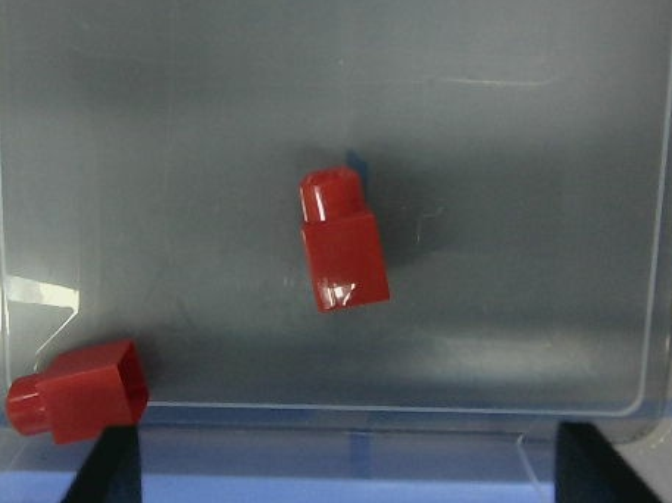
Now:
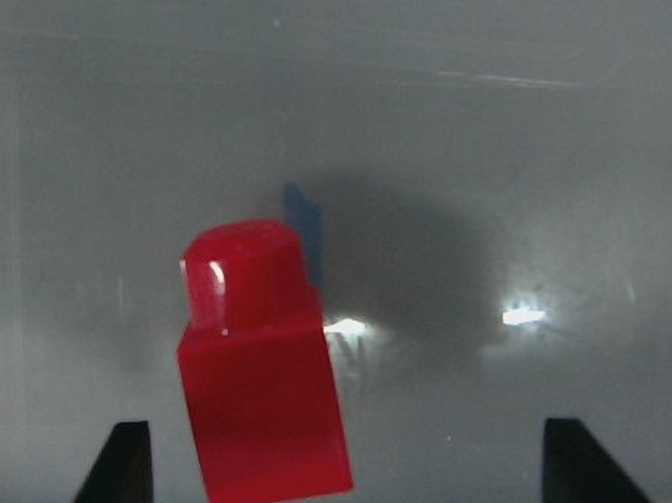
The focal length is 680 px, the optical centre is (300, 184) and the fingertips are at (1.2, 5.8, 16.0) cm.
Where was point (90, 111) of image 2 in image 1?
[238, 112]
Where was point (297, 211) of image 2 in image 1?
[354, 163]
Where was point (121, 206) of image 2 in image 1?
[257, 165]
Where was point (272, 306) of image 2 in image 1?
[347, 207]
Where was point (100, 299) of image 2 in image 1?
[248, 215]
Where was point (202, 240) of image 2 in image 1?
[309, 176]
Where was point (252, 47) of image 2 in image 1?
[327, 76]
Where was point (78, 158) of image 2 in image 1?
[232, 138]
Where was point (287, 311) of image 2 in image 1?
[355, 209]
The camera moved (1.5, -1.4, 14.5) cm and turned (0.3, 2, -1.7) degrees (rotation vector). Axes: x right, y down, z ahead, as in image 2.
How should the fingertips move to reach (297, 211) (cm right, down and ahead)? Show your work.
Same point in image 1: (354, 163)
Lens distortion: small
With the camera's turn undone = (354, 163) rotated by (-0.3, -2, 1.7) degrees = (331, 168)
Shift in y = 168 - 211 = -43 px
Pixels from centre = 168 - 184 = -16 px
Depth = (focal length * move down - pixels from centre * move ahead) / shift = (680 * (-1.4) - (-16) * 14.5) / (-43) = (-952 - (-232)) / (-43) = -720 / (-43) = 16.7 cm
Right of the camera = (x - centre x) * depth / focal length = (297 - 300) * 16.7 / 680 = -0.1 cm
Down from the camera = (y - centre y) * depth / focal length = (211 - 184) * 16.7 / 680 = 0.7 cm
Offset = (right, down, depth) - fingertips = (-0.1, 0.7, 16.7) - (1.2, 5.8, 16.0) = (-1.3, -5.1, 0.7) cm
Between the fingers? no
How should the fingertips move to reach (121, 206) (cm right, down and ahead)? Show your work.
Same point in image 1: (257, 165)
Lens distortion: small
With the camera's turn undone = (257, 165) rotated by (-0.3, -2, 1.7) degrees = (234, 167)
Shift in x = 234 - 121 = 113 px
Pixels from centre = 234 - 300 = -66 px
Depth = (focal length * move right - pixels from centre * move ahead) / shift = (680 * 1.5 - (-66) * 14.5) / 113 = (1020 - (-957)) / 113 = 1977 / 113 = 17.5 cm
Right of the camera = (x - centre x) * depth / focal length = (121 - 300) * 17.5 / 680 = -4.6 cm
Down from the camera = (y - centre y) * depth / focal length = (206 - 184) * 17.5 / 680 = 0.6 cm
Offset = (right, down, depth) - fingertips = (-4.6, 0.6, 17.5) - (1.2, 5.8, 16.0) = (-5.8, -5.2, 1.5) cm
Between the fingers? no
